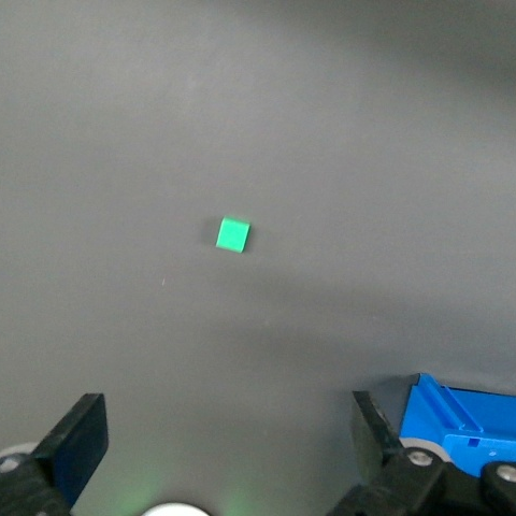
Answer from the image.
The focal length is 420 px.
(1) Tell me how far into the scene the green cube sits, measured from the camera. Measure in centimeters.
Solution: 55 centimetres
(2) According to the camera on the gripper, do we move up or down to point at the green cube?
Solution: Up
